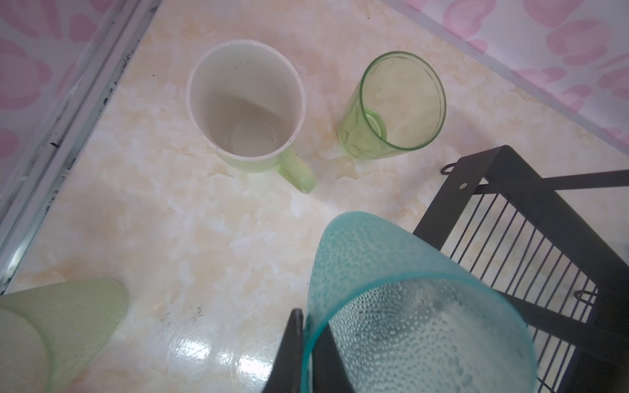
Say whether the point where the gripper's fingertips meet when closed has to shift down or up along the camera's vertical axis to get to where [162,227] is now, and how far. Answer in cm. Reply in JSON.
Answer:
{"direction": "up", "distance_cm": 2.0}

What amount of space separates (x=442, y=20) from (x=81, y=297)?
522 mm

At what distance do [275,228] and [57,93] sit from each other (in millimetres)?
301

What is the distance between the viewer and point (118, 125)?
0.23 metres

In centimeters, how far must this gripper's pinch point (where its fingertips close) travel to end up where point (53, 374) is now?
16.6

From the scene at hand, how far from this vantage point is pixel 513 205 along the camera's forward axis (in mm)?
285

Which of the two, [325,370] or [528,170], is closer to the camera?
[325,370]

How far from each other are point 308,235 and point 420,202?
0.16m

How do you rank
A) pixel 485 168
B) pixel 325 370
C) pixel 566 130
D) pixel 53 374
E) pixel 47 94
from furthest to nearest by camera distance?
pixel 566 130, pixel 47 94, pixel 485 168, pixel 53 374, pixel 325 370

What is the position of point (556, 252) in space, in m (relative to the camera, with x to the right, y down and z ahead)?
(0.358, 0.074, 0.313)

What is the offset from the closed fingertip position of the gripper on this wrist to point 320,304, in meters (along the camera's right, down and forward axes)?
(0.006, -0.014, -0.013)

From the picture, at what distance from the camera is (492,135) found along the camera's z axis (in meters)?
0.32

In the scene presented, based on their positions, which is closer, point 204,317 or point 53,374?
point 53,374

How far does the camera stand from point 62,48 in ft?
0.81

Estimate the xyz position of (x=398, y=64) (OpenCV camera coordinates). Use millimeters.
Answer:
(87, -116, 206)

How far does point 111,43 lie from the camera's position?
26.9 centimetres

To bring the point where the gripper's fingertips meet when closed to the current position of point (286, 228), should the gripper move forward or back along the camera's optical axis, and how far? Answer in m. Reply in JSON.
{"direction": "forward", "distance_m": 0.163}

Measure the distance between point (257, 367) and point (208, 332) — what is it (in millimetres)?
65

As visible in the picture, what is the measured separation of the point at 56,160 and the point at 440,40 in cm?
49.8

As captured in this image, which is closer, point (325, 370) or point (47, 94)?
point (325, 370)

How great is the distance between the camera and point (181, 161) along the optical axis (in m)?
0.24

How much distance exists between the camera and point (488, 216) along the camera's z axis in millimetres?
303

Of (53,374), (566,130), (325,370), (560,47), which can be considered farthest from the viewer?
(566,130)

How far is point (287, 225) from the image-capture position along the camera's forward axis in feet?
0.84

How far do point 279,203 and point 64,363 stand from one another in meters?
0.19

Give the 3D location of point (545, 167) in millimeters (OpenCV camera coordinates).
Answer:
(360, -41, 329)

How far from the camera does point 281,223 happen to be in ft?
0.84
